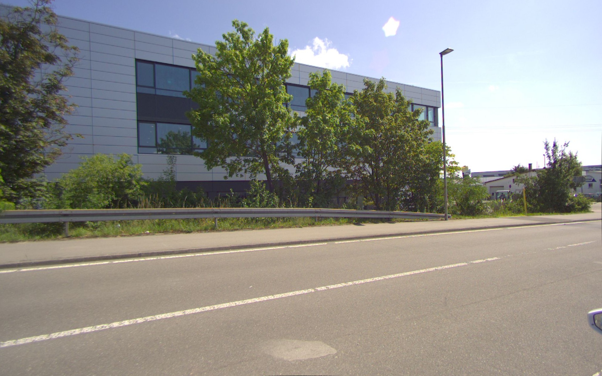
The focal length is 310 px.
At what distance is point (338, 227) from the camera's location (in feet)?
37.3

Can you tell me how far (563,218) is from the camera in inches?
660

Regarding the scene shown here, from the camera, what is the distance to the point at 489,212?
19872 millimetres

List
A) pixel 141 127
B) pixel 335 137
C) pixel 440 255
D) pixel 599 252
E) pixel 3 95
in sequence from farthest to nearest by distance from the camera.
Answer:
pixel 141 127, pixel 335 137, pixel 3 95, pixel 599 252, pixel 440 255

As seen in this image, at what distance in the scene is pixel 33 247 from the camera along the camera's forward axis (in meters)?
6.94

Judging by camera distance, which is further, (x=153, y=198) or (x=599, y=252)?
(x=153, y=198)

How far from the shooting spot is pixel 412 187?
1848cm

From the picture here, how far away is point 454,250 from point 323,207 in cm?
759

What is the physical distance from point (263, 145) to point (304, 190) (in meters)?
2.63

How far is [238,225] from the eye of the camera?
11.0 meters

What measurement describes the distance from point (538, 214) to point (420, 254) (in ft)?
53.9

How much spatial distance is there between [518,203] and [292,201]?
18.3 metres

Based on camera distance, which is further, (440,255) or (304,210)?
(304,210)

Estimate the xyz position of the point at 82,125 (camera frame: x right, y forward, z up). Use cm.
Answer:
(-1493, 2091, 420)

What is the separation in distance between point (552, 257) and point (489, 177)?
69.4 m

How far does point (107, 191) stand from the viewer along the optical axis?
1051 cm

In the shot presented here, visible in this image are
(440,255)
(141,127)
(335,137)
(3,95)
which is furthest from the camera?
(141,127)

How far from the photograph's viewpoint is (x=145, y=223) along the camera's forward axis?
9.80 metres

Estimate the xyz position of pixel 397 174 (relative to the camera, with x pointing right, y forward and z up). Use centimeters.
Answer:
(464, 1531, 77)

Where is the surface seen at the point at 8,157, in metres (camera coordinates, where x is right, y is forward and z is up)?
(-9.01, 9.43, 0.97)

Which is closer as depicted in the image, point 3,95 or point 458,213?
point 3,95

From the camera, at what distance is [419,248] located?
801 centimetres

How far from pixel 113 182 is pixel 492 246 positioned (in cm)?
1198
